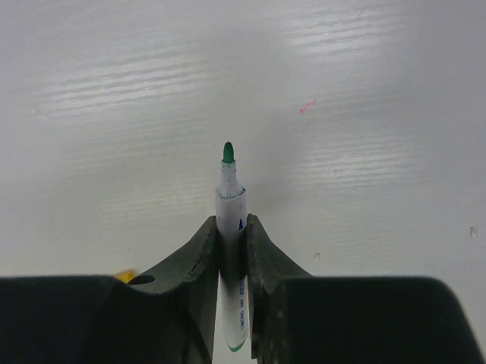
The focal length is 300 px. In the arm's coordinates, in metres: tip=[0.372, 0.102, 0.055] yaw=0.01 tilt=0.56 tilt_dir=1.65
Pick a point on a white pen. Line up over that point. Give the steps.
White pen: at (231, 201)
Spot straight below the gripper: (233, 222)
Offset right in the image: about 0.001 m
Offset up in the image: about 0.021 m
Image right, in the arm's axes = (cos(yaw), sin(yaw)) = (cos(0.01), sin(0.01)) = (1.000, 0.010)
Image up, in the arm's axes = (-sin(yaw), cos(yaw)) = (-0.010, 1.000)
Move = offset right * image right + offset up * image up = 0.001 * (1.000, 0.010) + 0.021 * (-0.010, 1.000) = (0.001, 0.021) m
Target = tip + move = (0.372, 0.102) + (0.001, 0.021) = (0.373, 0.123) m
Distance to move = sqrt(0.001^2 + 0.021^2) = 0.021 m
Already lined up (within 0.02 m)? 0.021 >= 0.02, so no
